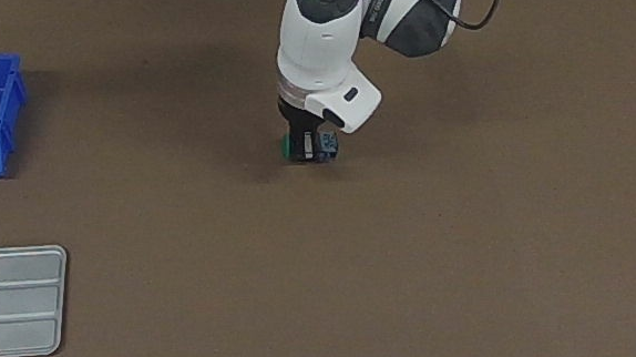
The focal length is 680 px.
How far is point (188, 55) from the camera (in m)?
1.138
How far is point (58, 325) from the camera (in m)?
0.867
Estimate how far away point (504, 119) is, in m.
1.068
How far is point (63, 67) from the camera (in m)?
1.117
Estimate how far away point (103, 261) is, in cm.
92.3
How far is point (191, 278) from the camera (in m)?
0.910
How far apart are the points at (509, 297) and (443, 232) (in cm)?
11.8
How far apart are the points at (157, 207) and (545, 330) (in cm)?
53.7
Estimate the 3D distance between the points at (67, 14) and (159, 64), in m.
0.198
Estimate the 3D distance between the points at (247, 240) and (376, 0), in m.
0.380
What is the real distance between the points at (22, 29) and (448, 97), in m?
0.719
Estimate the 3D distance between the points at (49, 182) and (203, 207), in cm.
22.9
